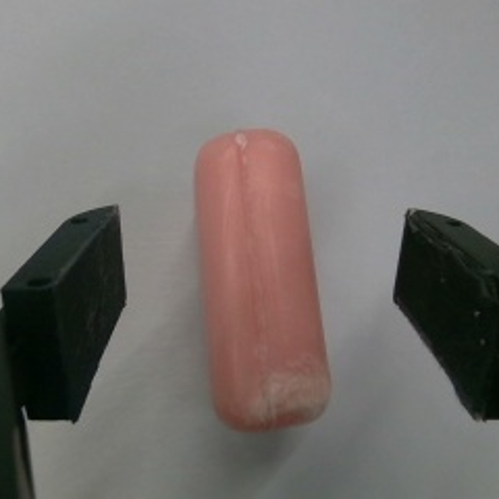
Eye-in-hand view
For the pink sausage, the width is 28 mm.
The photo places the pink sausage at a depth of 110 mm.
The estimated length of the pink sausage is 76 mm.
